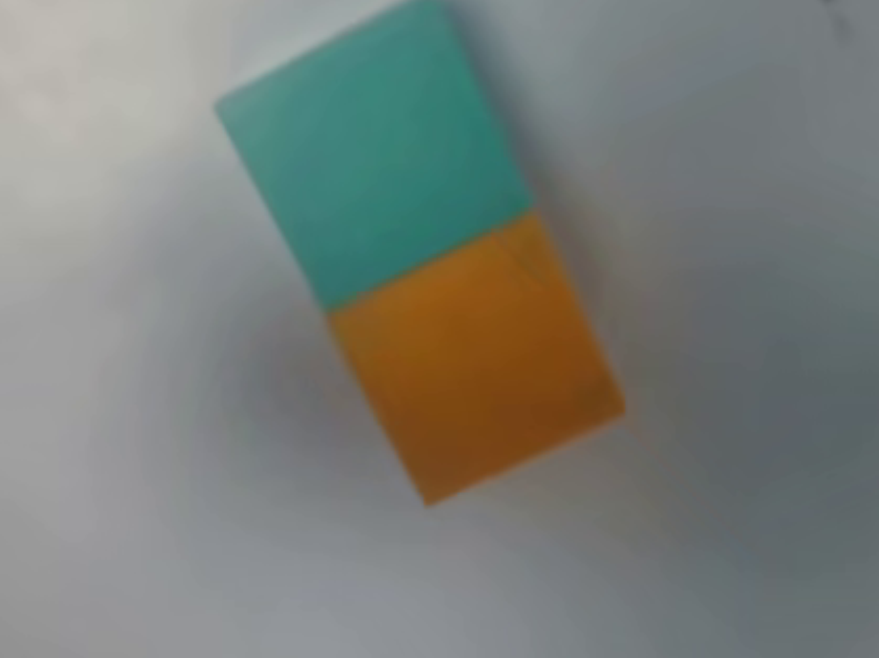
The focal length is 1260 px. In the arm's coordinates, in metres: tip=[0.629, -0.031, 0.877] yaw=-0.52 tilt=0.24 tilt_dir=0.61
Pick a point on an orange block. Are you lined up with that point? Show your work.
Orange block: pixel (479, 363)
Where the gripper would land: (305, 306)
Offset right in the image ≈ 0.028 m
Offset up in the image ≈ -0.004 m
Image right, in the arm's axes = (cos(yaw), sin(yaw)) = (cos(-0.52), sin(-0.52)) = (0.868, -0.497)
Image up, in the arm's axes = (-sin(yaw), cos(yaw)) = (0.497, 0.868)
Move = offset right * image right + offset up * image up = 0.028 * (0.868, -0.497) + (-0.004) * (0.497, 0.868) = (0.022, -0.017) m
Goal = tip + move = (0.629, -0.031) + (0.022, -0.017) = (0.651, -0.048) m
Length of the move = sqrt(0.022^2 + (-0.017)^2) = 0.028 m
Lined up (within 0.02 m)? 0.028 >= 0.02, so no
